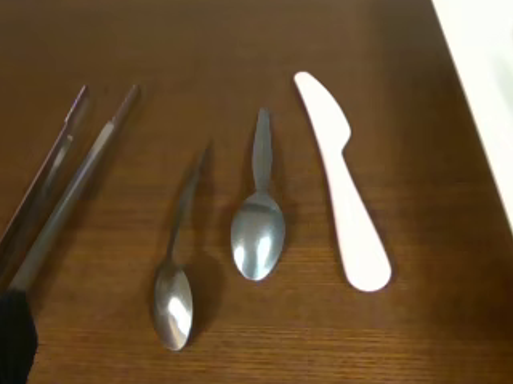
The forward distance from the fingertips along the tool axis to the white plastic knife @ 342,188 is 181 mm.
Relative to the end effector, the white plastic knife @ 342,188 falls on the right.
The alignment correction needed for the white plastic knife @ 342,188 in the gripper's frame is 33 mm right and 87 mm down.
